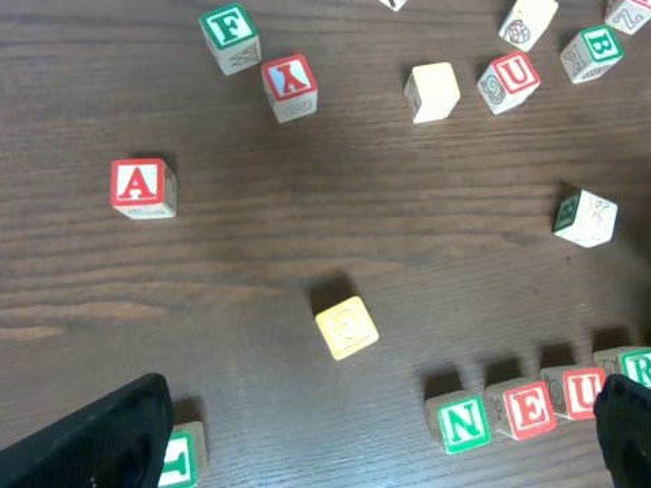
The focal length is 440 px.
Q1. If the image were flipped horizontally, which would be further left, the green-lettered cube near (228, 25) or the yellow-faced cube near (347, 330)?
A1. the yellow-faced cube

Q2. One person says the yellow-faced cube near (347, 330) is left of the pale cube near (589, 212) in the camera view; another says right. Which word did the correct person use: left or right?
A2. left

Q3. Seen by the camera, which item is not farther right, the pale cube near (589, 212) or the green-lettered cube near (228, 25)?
A3. the green-lettered cube

Q4. For a loop over y counting up from 0 in top-left-origin pixel coordinates, which is reached first, the green-lettered cube near (228, 25) or the yellow-faced cube near (347, 330)?
A4. the green-lettered cube

